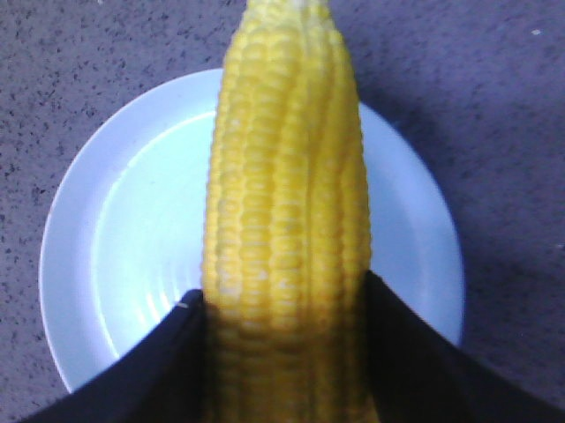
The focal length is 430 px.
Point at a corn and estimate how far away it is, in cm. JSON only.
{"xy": [285, 264], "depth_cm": 10.0}
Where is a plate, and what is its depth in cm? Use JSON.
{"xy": [120, 247], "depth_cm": 21.6}
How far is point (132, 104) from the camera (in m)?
0.202
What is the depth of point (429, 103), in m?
0.205
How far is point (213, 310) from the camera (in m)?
0.103
